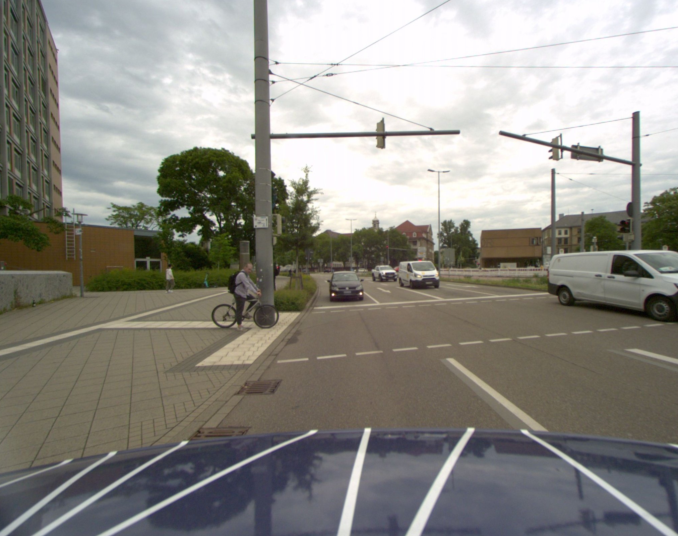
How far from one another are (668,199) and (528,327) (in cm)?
9957

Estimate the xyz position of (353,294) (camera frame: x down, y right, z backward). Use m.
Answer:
(1.21, 0.75, -14.03)

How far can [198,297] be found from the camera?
17.5 meters

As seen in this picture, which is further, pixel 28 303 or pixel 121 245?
pixel 121 245

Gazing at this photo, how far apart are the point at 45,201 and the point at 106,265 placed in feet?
94.8

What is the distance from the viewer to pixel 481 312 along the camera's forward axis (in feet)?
33.7

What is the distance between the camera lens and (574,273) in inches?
377

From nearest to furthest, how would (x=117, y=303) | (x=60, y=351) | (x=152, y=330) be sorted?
(x=60, y=351), (x=152, y=330), (x=117, y=303)

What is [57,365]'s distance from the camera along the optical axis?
574 cm

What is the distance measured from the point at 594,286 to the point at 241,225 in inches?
1768

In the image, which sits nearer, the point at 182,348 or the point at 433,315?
the point at 182,348

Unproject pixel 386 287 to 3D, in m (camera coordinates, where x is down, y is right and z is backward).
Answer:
(1.60, 4.01, -24.45)

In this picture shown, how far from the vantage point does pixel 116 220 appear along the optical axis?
2764 inches

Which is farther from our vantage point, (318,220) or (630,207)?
(318,220)

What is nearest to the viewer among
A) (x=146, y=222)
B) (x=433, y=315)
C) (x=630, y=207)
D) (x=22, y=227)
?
(x=433, y=315)

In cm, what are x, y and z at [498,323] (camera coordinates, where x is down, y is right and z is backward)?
(159, 457, -821)

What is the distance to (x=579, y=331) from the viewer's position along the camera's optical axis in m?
6.83

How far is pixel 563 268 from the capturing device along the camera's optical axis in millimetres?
10119

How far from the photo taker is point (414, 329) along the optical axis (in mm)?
8133

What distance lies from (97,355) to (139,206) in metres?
77.1

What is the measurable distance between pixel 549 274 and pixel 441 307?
4182 mm

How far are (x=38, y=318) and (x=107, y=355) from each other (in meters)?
6.40

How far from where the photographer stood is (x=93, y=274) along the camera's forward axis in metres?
27.5
